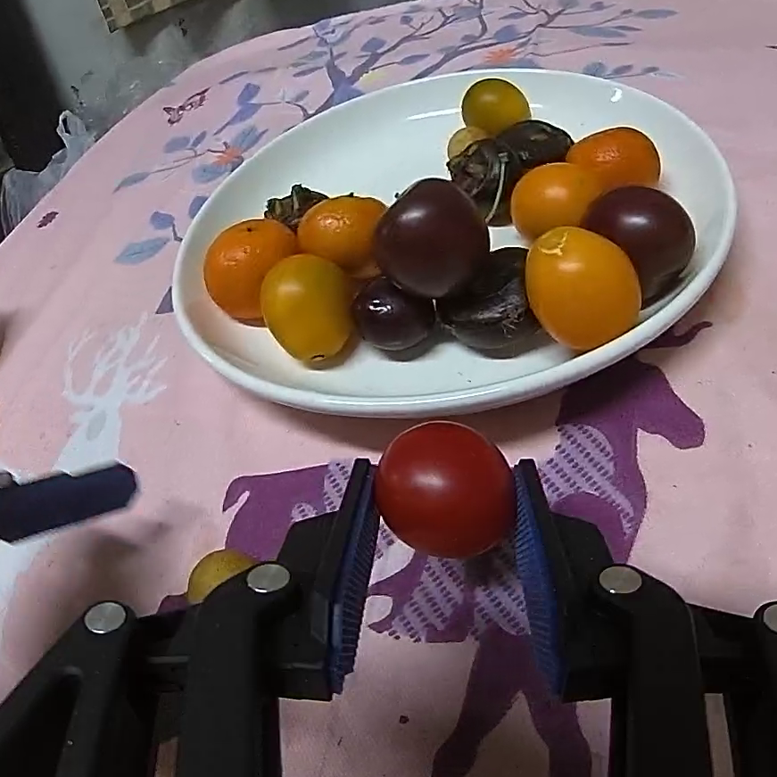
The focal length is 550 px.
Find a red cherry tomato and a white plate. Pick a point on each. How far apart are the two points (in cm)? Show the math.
Red cherry tomato: pixel (444, 492), depth: about 10.7 cm
White plate: pixel (370, 146), depth: about 31.8 cm
Difference in the image plane: about 15.4 cm
Depth difference = 31.8 - 10.7 = 21.1 cm
Straight-line distance = sqrt(difference in the image plane^2 + depth difference^2) = sqrt(15.4^2 + 21.1^2) = 26.1 cm
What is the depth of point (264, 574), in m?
0.079
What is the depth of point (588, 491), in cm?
15.9
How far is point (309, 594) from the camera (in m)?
0.078
